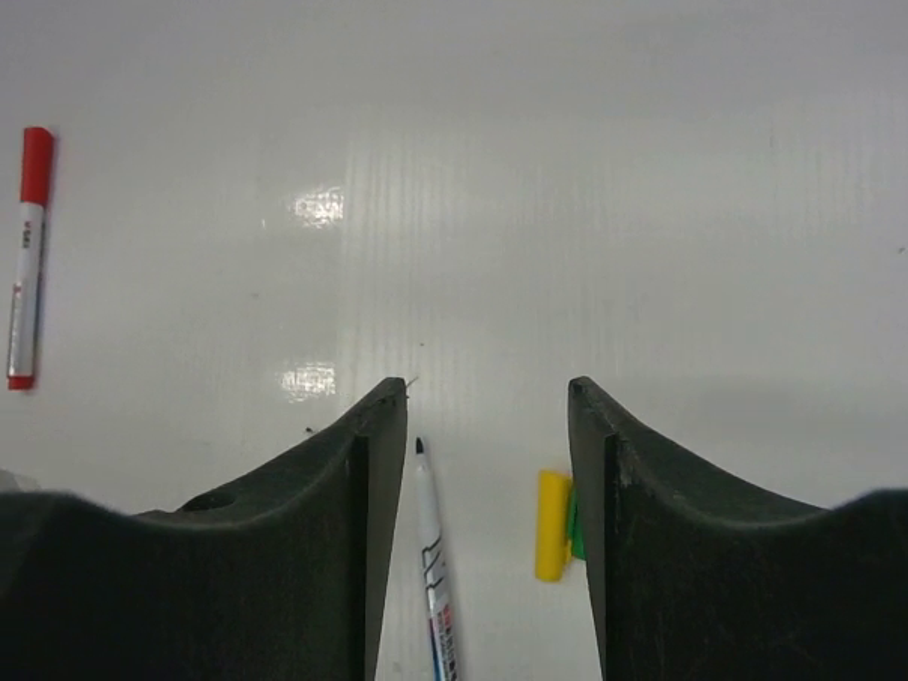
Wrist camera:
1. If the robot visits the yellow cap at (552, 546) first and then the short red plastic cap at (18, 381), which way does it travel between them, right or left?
Left.
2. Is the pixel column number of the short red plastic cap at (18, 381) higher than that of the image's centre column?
No.
